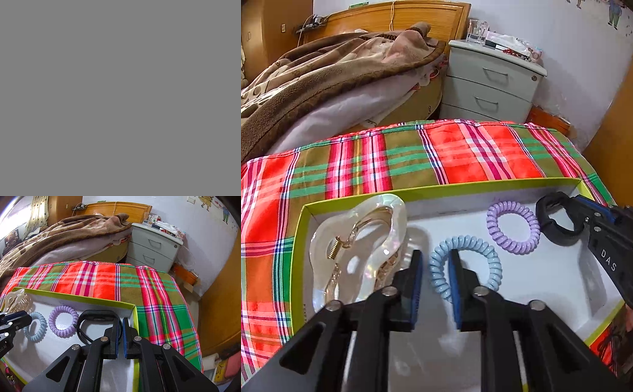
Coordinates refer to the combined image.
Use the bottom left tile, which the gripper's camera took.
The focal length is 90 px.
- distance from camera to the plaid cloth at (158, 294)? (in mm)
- About 185 mm.
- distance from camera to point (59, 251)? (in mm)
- About 338 mm.
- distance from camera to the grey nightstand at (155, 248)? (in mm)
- About 584 mm.
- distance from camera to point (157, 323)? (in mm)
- About 144 mm.
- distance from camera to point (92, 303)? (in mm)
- About 126 mm.
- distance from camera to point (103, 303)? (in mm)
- About 125 mm.
